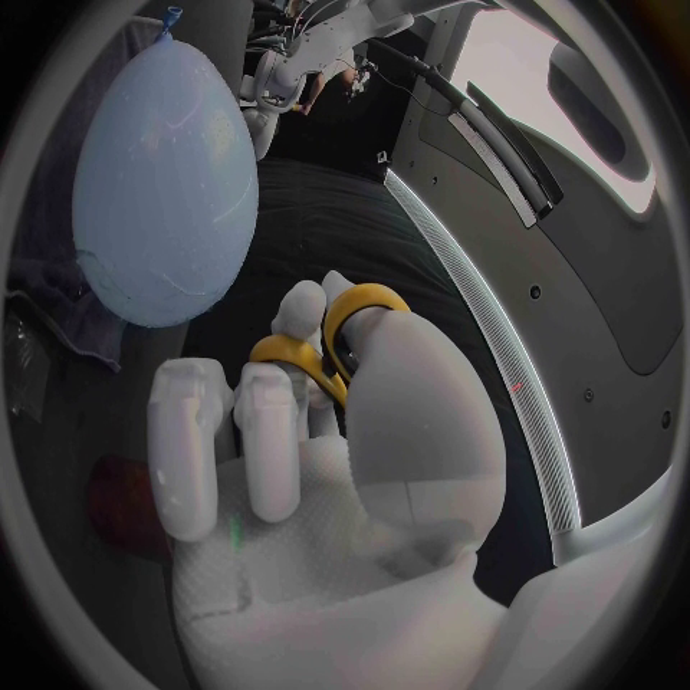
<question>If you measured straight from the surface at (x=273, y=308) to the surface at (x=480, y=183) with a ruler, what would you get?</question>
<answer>1.703m</answer>
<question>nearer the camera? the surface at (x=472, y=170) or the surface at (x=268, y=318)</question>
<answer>The surface at (x=268, y=318)</answer>
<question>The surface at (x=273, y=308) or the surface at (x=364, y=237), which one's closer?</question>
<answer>The surface at (x=273, y=308)</answer>
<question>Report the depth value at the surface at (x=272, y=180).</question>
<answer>1.466m</answer>
